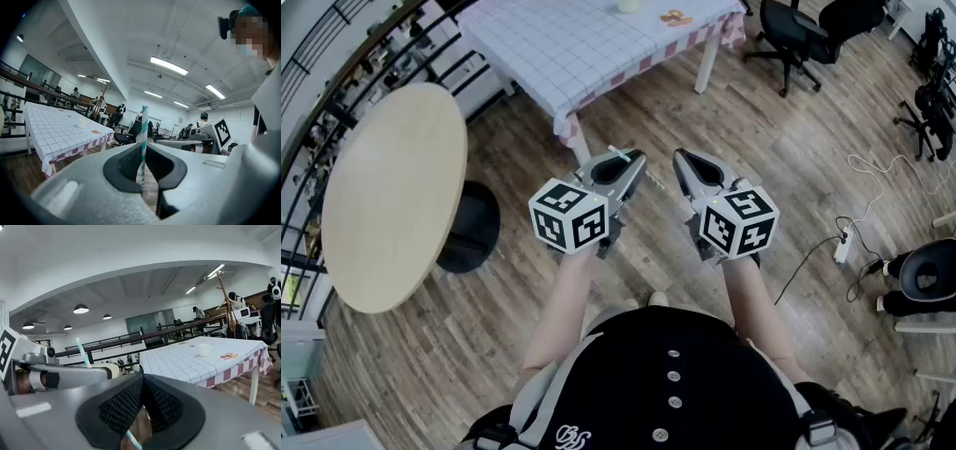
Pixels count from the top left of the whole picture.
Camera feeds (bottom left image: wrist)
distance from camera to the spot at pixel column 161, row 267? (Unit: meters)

around 1.66 m

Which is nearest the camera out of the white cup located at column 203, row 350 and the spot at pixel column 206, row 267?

the white cup located at column 203, row 350

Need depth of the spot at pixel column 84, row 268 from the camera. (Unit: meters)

around 1.47 m

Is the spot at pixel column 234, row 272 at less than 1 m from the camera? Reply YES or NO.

NO

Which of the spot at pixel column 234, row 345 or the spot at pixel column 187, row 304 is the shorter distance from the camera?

the spot at pixel column 234, row 345

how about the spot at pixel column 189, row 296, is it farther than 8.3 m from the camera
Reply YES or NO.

NO

